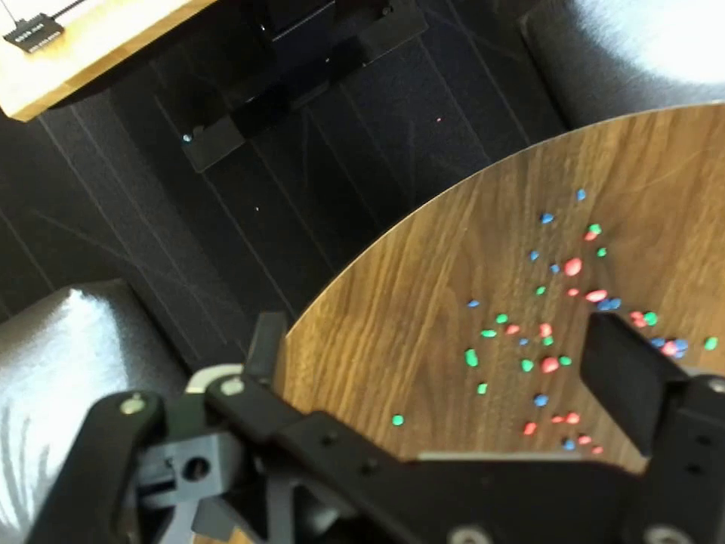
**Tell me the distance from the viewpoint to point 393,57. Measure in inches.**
52.7 inches

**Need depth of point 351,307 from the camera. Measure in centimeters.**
36.3 centimeters

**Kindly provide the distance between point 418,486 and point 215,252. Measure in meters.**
1.349 meters

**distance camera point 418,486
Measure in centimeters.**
7.9 centimeters

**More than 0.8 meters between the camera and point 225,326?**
yes

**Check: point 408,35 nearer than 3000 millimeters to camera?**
yes

